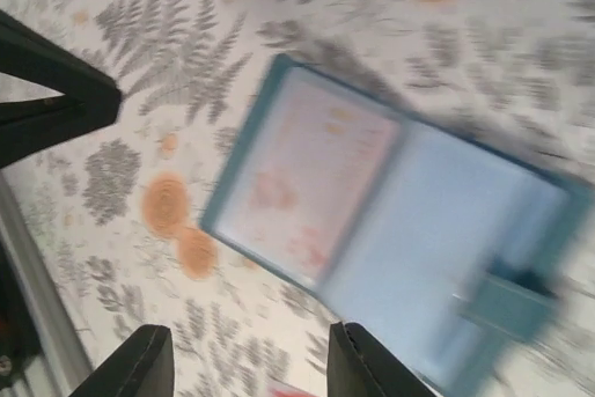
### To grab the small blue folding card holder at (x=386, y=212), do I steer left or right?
Right!

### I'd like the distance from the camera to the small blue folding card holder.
22.7 cm or so.

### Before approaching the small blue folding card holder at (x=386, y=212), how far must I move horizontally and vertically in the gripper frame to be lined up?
It's 5.8 cm to the right and 4.2 cm down in the gripper's frame.

